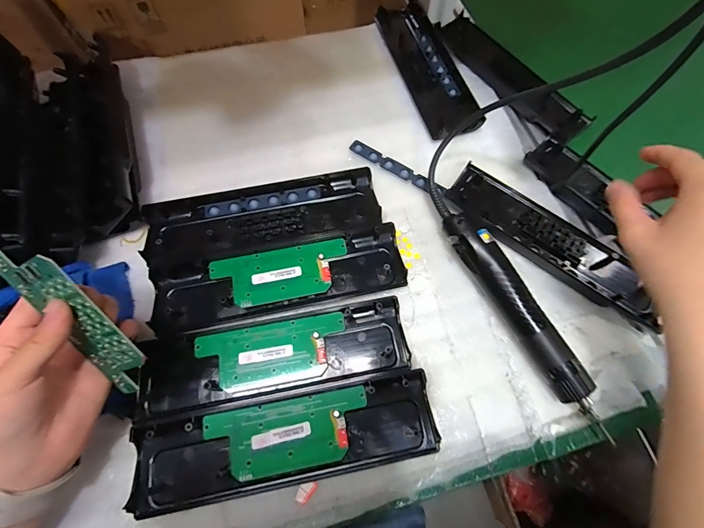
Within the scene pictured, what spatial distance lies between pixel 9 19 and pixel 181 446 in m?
1.273

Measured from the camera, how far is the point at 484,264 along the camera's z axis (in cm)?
33.5

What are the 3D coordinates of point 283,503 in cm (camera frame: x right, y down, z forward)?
(-5.5, 19.4, 29.2)

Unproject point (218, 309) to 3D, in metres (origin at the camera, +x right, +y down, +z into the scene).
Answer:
(-0.130, 0.043, 0.345)

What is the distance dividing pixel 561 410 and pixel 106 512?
390 mm

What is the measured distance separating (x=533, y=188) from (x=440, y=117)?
147 mm

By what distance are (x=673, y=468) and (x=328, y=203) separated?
14.25 inches

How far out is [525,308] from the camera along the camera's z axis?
0.322 metres

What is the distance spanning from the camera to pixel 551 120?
452 mm

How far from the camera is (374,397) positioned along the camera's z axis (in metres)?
0.316

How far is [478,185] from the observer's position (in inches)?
15.70

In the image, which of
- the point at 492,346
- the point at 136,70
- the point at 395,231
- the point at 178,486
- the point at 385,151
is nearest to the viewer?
the point at 178,486

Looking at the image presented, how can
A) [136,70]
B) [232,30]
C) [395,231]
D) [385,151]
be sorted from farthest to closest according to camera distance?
[232,30]
[136,70]
[385,151]
[395,231]

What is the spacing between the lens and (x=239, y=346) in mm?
329

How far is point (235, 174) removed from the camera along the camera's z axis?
408 millimetres

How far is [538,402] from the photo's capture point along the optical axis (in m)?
0.322

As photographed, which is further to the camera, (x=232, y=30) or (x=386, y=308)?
(x=232, y=30)

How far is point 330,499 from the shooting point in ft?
0.973

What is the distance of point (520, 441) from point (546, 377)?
0.061 m

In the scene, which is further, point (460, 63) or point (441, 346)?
point (460, 63)

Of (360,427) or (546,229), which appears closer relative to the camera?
(360,427)

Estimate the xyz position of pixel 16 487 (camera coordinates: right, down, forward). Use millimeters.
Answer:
(-206, 136, 224)

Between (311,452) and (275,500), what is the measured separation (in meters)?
0.046
